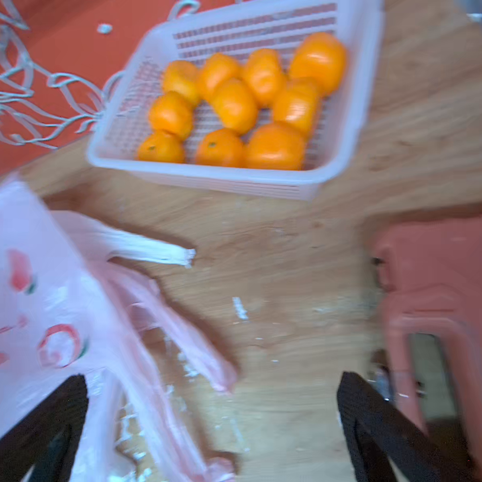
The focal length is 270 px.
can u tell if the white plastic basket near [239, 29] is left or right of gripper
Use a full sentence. In this image, the white plastic basket near [239, 29] sits on the gripper's right.
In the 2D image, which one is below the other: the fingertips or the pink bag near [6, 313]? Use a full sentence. In the 2D image, the fingertips are below the pink bag near [6, 313].
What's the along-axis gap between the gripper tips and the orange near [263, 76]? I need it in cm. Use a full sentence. Along the gripper's pointing direction, the orange near [263, 76] lies ahead of the fingertips by 35.6 cm.
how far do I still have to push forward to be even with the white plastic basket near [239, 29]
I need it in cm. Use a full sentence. Measured along the approach axis, the fingertips are short of the white plastic basket near [239, 29] by 40.5 cm.
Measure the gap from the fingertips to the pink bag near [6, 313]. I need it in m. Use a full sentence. The distance separating the pink bag near [6, 313] from the fingertips is 0.358 m.
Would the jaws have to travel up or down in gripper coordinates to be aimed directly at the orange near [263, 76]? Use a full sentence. In the gripper frame, the vertical direction toward the orange near [263, 76] is up.
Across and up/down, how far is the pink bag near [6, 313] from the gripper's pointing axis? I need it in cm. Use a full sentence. To line the gripper up with the pink bag near [6, 313] in its own frame, it should move 26.2 cm left and 14.5 cm down.
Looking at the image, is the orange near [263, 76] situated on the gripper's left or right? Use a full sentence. Measured against the claw, the orange near [263, 76] lies right.
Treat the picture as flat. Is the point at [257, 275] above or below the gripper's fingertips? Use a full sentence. In the picture, the point at [257, 275] is above the gripper's fingertips.
